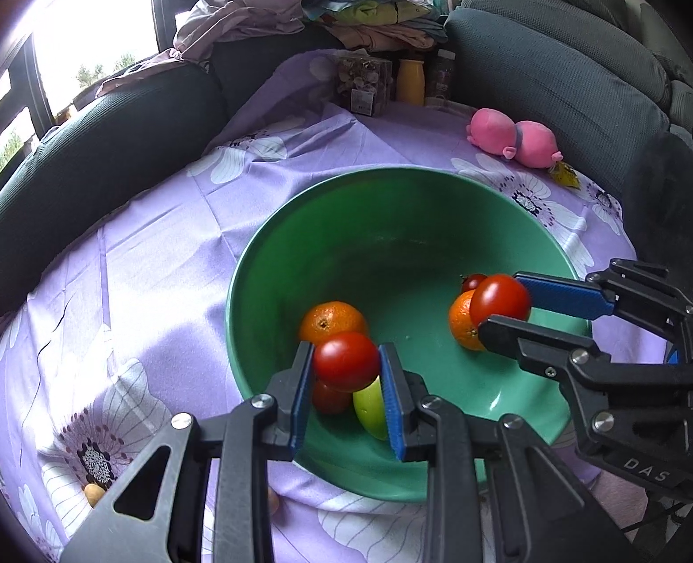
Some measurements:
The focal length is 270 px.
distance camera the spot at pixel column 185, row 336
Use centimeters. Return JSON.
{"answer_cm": 16.8}
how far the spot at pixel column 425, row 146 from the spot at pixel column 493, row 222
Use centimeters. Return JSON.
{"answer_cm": 26.1}
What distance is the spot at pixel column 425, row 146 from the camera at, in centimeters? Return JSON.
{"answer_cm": 38.0}
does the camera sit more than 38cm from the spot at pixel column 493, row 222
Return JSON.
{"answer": false}
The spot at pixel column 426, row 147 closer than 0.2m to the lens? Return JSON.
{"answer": false}
